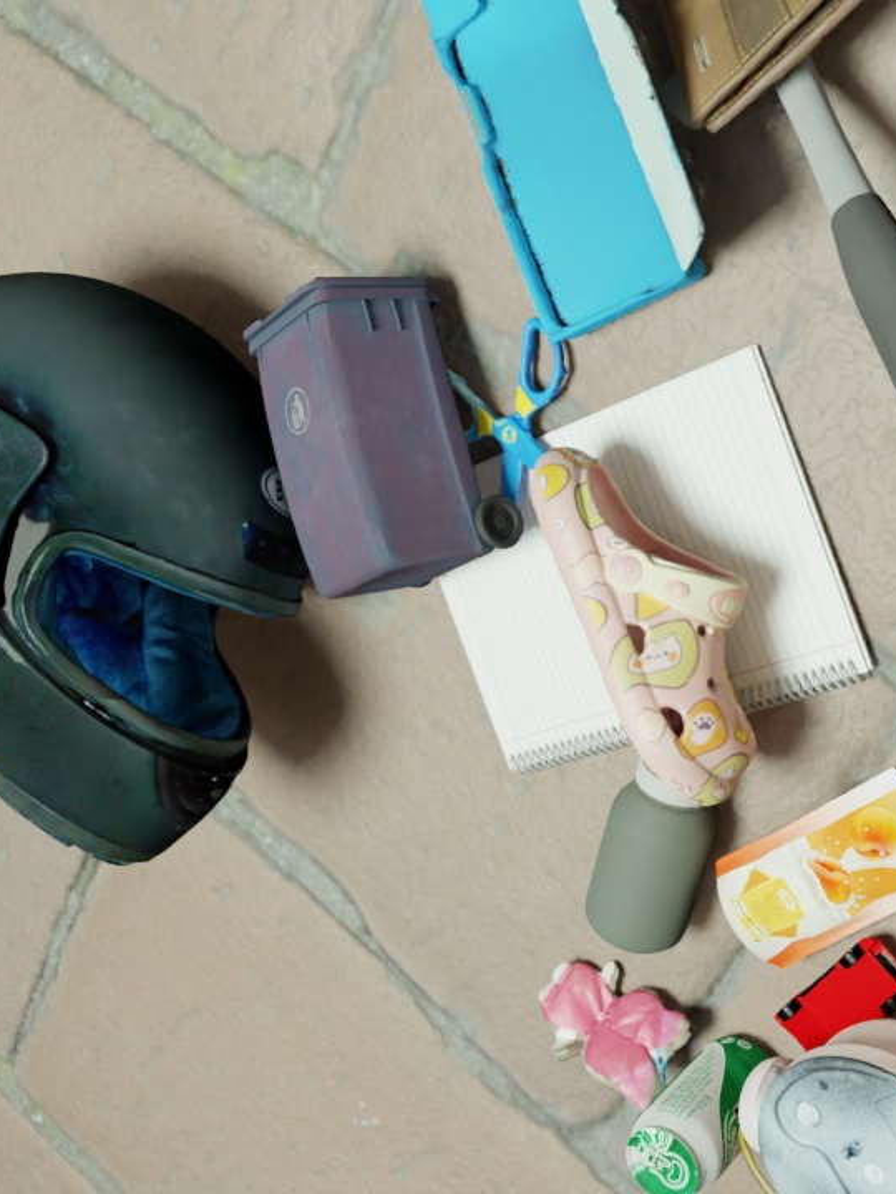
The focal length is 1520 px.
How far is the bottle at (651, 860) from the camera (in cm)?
83.3
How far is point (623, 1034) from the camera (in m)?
0.868
